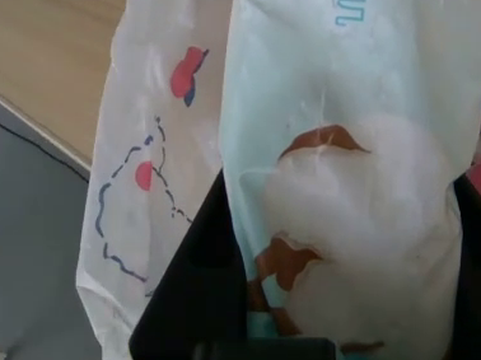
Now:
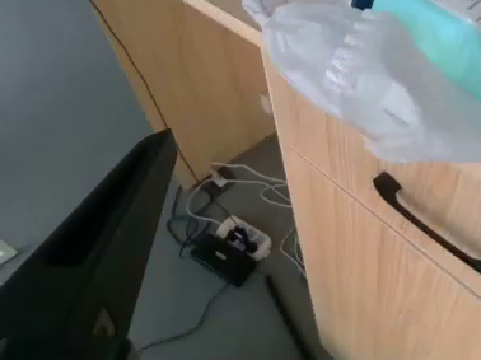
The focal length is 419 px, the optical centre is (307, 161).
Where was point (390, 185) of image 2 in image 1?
out of view
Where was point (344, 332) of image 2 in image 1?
out of view
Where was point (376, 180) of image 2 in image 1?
out of view
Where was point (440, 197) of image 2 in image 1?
out of view
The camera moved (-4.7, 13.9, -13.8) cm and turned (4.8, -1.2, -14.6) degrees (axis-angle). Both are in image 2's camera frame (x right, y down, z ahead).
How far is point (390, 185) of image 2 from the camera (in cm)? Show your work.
Same point in image 1: out of view, so can't triangulate
Estimated depth ~ 35.3 cm
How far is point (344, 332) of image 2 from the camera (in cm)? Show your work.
Same point in image 1: out of view, so can't triangulate
Estimated depth ~ 83.1 cm
